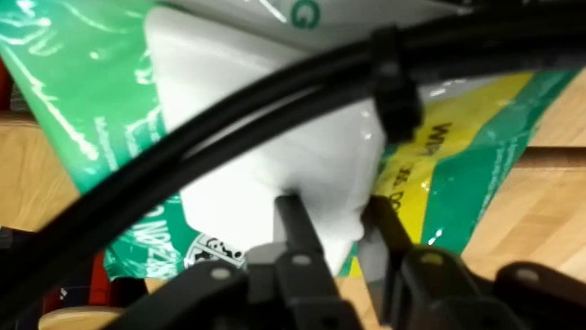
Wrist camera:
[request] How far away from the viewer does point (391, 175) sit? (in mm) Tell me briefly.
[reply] About 172 millimeters from the camera.
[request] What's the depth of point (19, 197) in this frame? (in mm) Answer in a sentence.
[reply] I'd estimate 864 millimeters.
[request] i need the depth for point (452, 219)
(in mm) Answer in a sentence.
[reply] The camera is 198 millimeters from point (452, 219).
